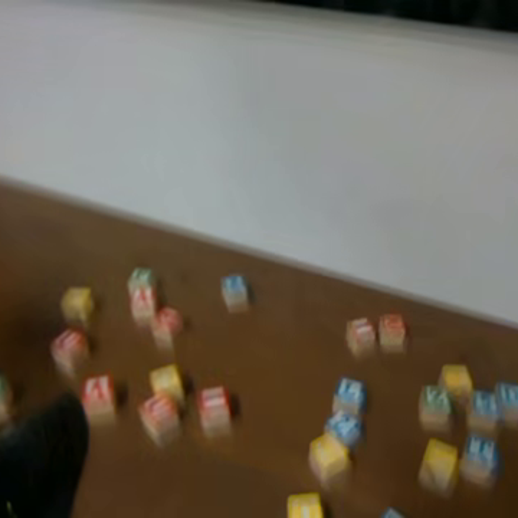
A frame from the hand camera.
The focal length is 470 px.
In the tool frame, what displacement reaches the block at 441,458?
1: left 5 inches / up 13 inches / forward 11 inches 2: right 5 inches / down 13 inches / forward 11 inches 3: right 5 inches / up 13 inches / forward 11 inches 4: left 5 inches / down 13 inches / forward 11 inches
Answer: 2
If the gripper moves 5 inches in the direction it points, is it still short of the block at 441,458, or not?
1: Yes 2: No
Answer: 1
